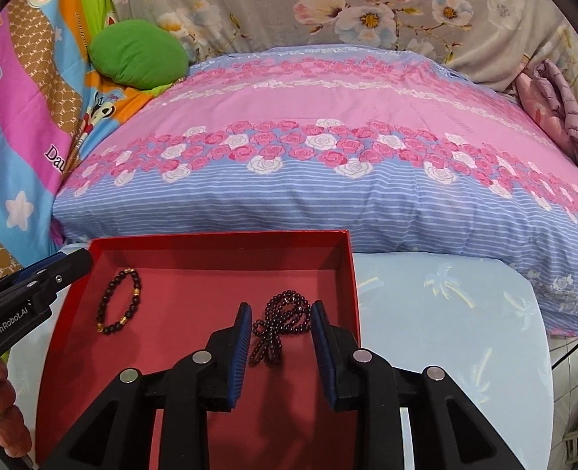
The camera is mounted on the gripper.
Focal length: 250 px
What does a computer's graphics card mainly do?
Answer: It processes and renders the images shown on the screen.
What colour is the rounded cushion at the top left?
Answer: Green
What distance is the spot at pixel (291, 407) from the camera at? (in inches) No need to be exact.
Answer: 5 inches.
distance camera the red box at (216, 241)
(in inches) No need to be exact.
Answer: 7 inches.
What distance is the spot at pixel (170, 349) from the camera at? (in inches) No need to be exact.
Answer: 7 inches.
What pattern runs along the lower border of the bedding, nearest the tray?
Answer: Blue and white stripes
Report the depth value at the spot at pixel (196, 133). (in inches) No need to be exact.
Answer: 13 inches.
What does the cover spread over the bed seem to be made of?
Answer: It seems to be made of soft printed fabric.
